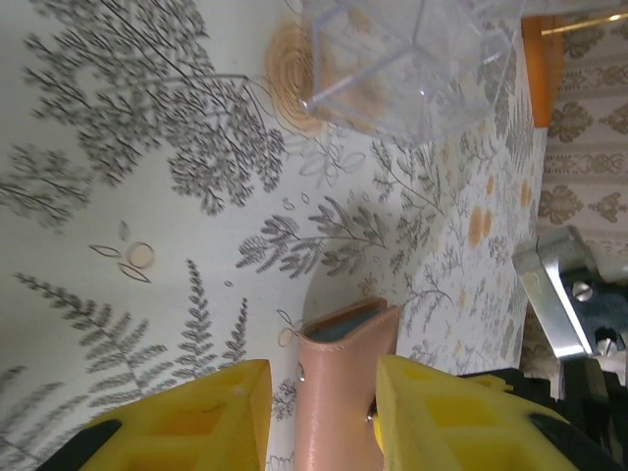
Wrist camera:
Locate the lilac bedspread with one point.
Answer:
No lilac bedspread in view, so I can't say.
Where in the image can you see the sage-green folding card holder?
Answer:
The camera can't see the sage-green folding card holder from here.
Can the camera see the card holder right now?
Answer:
Yep.
